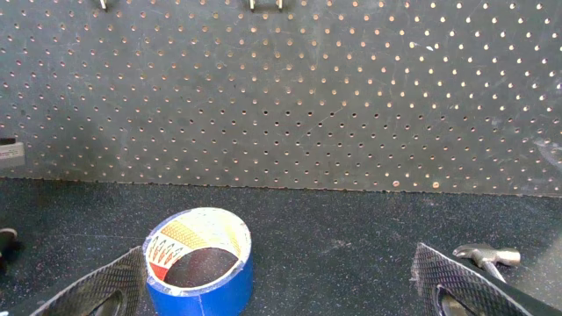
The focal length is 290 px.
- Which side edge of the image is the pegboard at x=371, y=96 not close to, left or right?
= left
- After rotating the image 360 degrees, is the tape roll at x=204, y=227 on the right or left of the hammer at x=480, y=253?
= left
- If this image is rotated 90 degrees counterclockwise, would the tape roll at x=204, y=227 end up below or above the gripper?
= below
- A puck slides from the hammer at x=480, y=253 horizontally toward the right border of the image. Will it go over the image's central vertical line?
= no
